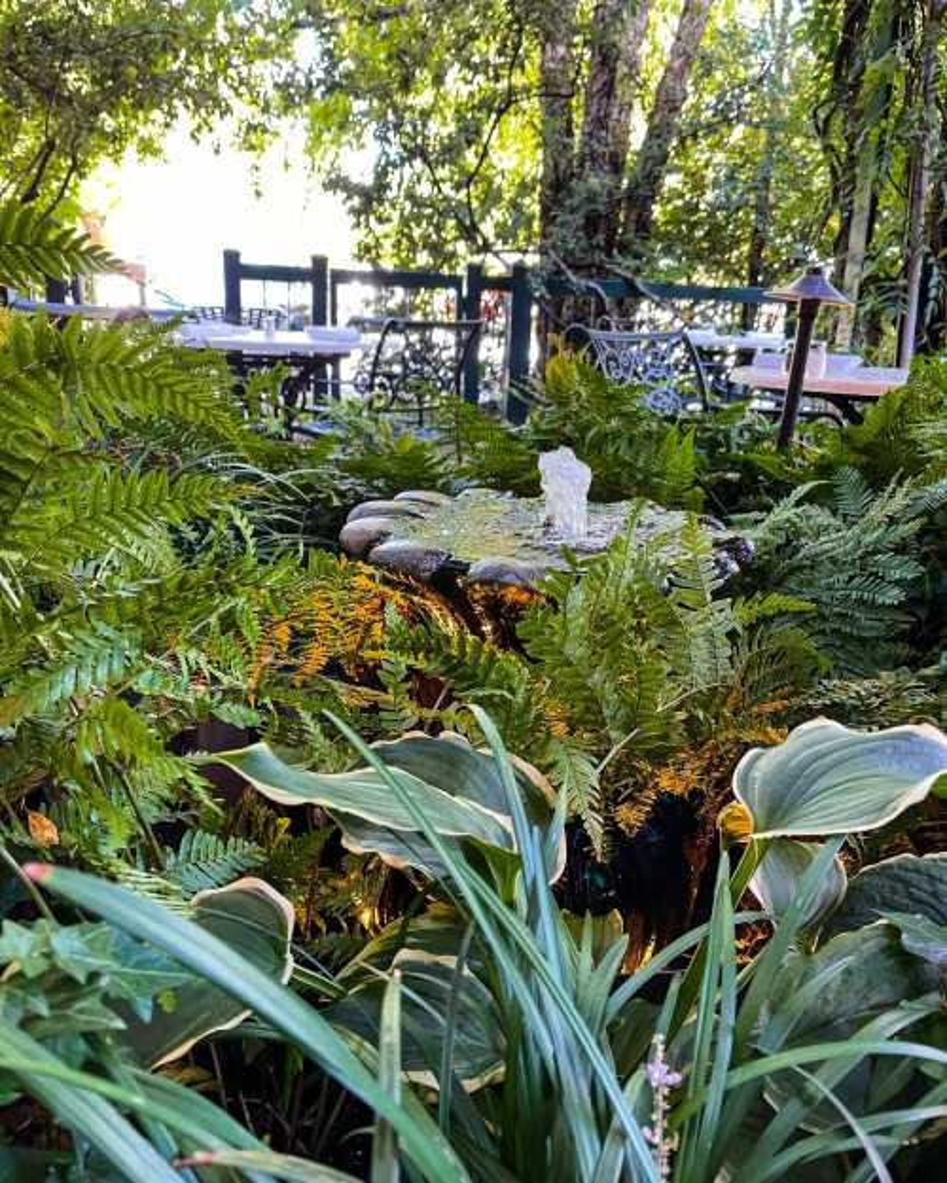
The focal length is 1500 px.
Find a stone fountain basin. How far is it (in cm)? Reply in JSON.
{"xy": [502, 534], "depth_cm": 278.9}
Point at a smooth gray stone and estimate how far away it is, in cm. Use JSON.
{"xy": [410, 559], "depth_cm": 255.8}
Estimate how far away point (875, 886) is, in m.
1.958
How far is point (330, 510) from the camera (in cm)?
313.9
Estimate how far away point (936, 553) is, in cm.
296.7
